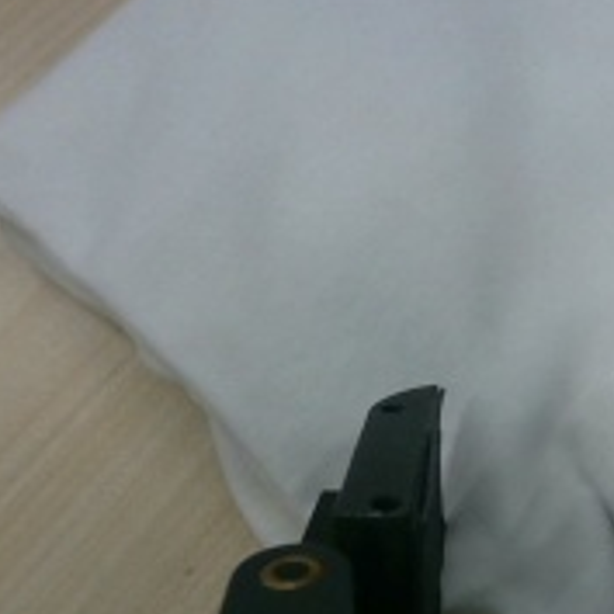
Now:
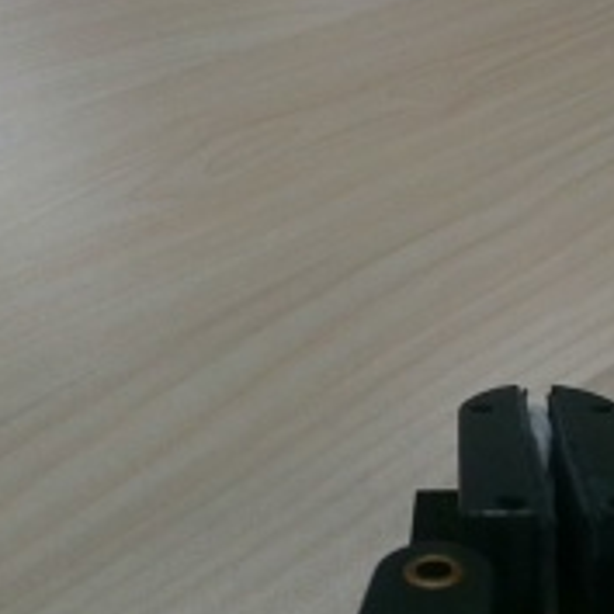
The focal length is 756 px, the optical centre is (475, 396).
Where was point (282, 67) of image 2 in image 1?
out of view
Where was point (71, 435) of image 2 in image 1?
out of view
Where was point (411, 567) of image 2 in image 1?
on the gripper
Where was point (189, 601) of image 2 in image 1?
out of view
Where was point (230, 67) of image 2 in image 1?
out of view
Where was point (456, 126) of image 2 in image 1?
out of view
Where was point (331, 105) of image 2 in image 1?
out of view
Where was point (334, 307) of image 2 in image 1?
out of view
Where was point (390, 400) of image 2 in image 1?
out of view
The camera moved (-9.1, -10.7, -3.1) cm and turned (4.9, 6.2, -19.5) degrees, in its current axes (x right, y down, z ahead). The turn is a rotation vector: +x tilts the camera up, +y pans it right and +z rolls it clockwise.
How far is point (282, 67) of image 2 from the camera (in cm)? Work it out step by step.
Match in image 1: out of view, so can't triangulate
Estimated depth ≈ 28.2 cm
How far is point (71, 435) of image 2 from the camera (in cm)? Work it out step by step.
Match in image 1: out of view, so can't triangulate
Estimated depth ≈ 19.9 cm
